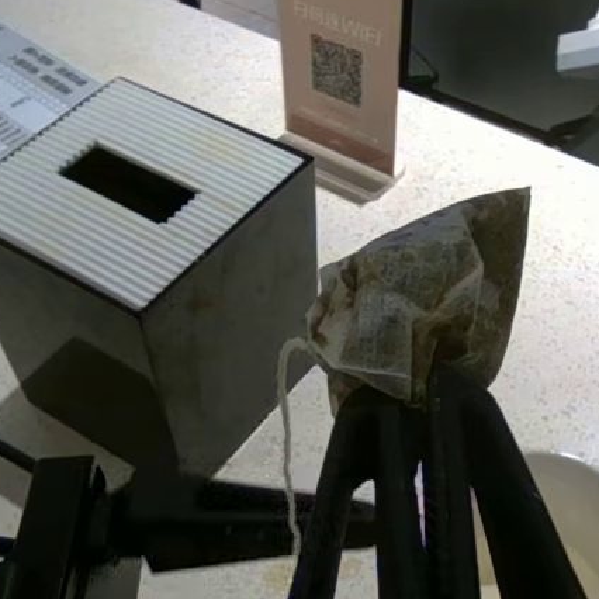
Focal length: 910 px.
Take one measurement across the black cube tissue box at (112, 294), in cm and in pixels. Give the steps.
True span: about 19.2 cm
Edges: (61, 420), (190, 106)
Span in pixels = sqrt((190 - 61)^2 + (420 - 106)^2) = 339 px
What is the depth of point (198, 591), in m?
0.481
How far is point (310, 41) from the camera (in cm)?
60.8
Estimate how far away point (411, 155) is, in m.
0.683
